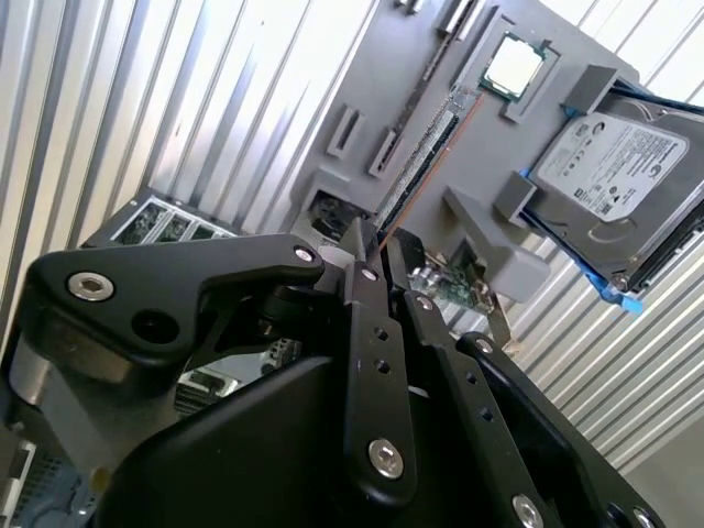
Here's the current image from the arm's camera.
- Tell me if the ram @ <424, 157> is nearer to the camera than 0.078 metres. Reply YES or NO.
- NO
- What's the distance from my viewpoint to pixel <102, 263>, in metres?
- 0.072 metres or so.
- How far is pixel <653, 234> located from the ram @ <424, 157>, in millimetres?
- approx 177 millimetres
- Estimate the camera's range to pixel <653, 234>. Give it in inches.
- Estimated at 9.4 inches.
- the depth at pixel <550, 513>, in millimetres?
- The depth is 66 millimetres.
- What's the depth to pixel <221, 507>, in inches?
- Roughly 2.1 inches.
